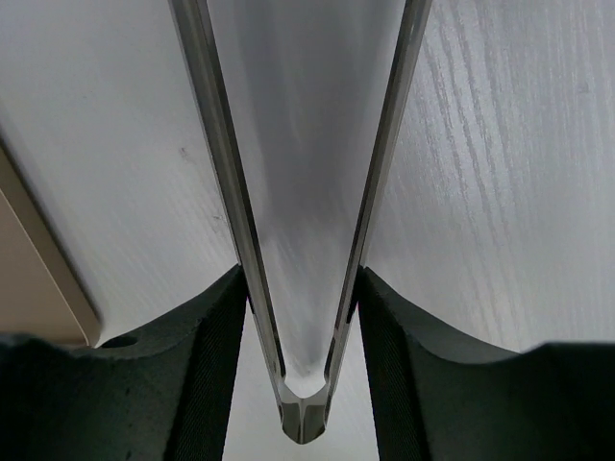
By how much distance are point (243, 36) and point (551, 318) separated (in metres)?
0.17

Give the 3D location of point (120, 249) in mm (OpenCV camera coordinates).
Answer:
(-85, 9, 168)

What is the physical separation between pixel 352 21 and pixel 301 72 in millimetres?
22

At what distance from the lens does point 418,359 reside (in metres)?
0.07

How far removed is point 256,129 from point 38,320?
16.4cm

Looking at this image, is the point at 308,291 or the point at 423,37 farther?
the point at 308,291

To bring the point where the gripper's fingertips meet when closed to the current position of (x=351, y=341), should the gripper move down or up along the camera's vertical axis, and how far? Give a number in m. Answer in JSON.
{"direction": "down", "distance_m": 0.036}

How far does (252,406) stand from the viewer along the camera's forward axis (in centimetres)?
21.8

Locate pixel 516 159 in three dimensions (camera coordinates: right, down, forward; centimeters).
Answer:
(7.3, -2.5, 13.1)

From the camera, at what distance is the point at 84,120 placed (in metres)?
0.14

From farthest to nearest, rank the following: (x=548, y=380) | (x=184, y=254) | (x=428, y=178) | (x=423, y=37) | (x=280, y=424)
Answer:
(x=280, y=424)
(x=184, y=254)
(x=428, y=178)
(x=423, y=37)
(x=548, y=380)

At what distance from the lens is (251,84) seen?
0.416ft

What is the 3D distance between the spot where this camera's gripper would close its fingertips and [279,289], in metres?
0.03

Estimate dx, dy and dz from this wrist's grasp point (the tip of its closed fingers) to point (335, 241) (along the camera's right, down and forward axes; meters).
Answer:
(0.014, -0.013, 0.006)

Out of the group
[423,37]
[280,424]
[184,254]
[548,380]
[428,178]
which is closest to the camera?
[548,380]

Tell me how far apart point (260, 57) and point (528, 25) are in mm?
82

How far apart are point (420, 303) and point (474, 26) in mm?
109

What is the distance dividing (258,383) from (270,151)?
0.13 m

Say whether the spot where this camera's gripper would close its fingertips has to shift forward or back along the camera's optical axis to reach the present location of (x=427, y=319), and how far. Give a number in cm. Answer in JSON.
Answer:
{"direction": "back", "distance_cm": 5.7}

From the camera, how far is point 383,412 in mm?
97

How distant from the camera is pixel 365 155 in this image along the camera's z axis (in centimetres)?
13.5

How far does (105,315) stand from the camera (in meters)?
0.19

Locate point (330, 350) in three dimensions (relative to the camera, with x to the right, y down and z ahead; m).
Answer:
(0.011, 0.060, 0.188)

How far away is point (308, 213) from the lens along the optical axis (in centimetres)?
15.0

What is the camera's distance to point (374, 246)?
0.506 feet

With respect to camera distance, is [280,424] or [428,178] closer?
[428,178]
